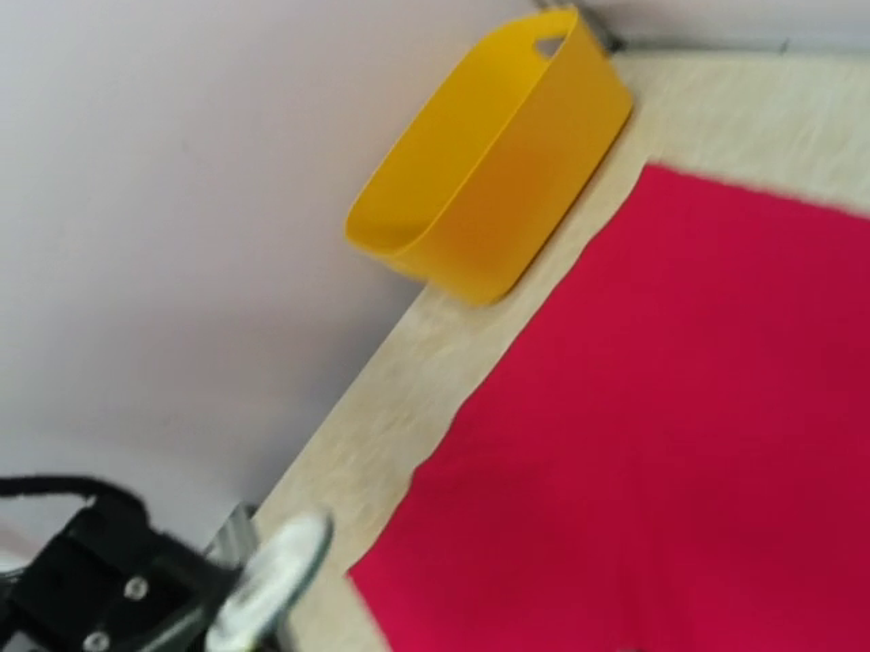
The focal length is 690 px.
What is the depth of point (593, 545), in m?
0.435
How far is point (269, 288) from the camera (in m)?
0.772
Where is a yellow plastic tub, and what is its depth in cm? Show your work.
Position in the image: (484, 173)
Edges: (412, 274), (587, 27)
Apparent span = sqrt((587 - 412)^2 + (274 - 27)^2) = 303 px
Actual span: about 28.7 cm
Depth = focal length * actual span / apparent span = 690 * 28.7 / 303 = 65.4 cm
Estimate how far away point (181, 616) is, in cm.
16.3
